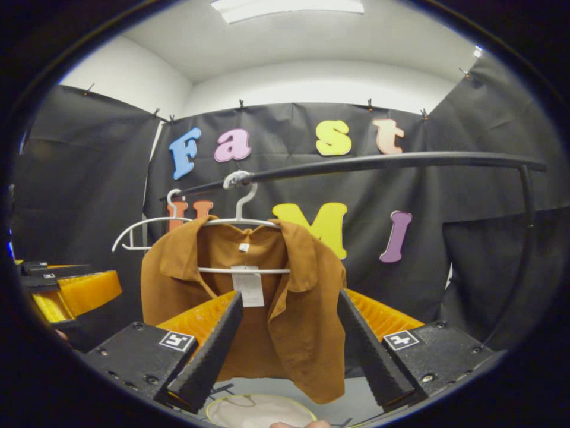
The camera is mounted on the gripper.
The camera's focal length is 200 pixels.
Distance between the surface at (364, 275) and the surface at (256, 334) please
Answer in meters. Approximately 0.718 m.
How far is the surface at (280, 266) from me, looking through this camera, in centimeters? Approximately 31.6 cm.
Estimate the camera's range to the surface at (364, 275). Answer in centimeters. Approximately 83.0 cm.
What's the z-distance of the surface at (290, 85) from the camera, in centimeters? Approximately 153.0 cm.
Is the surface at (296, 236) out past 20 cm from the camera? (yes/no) Yes.
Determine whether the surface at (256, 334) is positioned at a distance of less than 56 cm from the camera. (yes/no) Yes.
